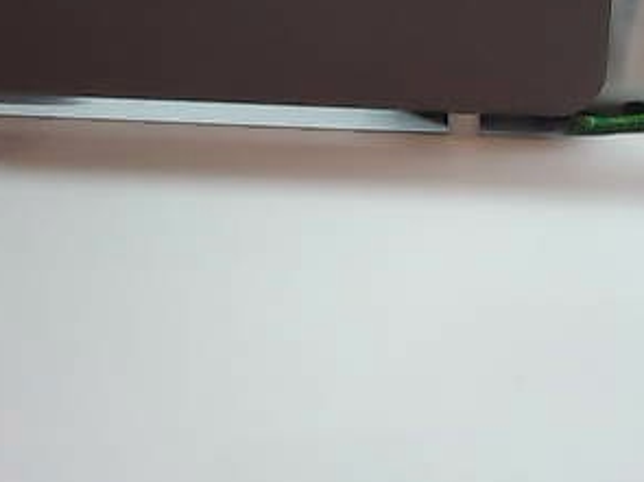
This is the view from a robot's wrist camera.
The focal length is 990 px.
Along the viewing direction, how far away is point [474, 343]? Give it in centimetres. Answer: 47.2 centimetres
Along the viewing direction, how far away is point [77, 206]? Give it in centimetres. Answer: 64.3 centimetres
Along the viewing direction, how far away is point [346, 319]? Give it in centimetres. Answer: 49.8 centimetres
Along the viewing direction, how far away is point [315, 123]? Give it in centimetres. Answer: 76.8 centimetres
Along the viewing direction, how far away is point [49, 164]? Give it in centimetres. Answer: 71.3 centimetres
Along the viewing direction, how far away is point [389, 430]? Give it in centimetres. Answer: 41.5 centimetres
